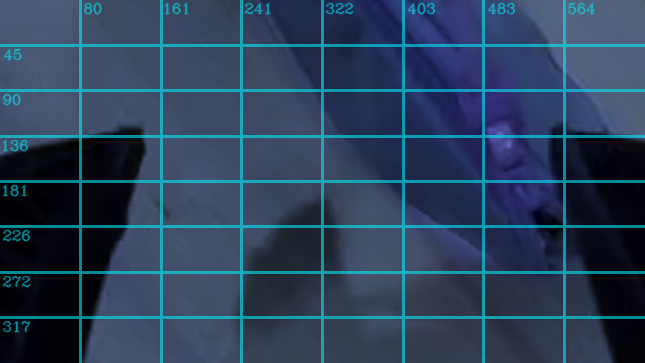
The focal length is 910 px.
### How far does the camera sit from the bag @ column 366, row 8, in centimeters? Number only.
29.0

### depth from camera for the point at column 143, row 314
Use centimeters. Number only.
39.7

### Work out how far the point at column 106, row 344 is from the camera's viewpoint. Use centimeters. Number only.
39.8

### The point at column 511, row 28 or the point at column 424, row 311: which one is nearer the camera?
point at column 511, row 28

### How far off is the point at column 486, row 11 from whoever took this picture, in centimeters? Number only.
29.4

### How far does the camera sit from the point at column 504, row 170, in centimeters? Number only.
28.2

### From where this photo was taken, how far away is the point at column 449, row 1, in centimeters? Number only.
28.5

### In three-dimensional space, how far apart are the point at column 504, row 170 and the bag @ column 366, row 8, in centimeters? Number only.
6.7

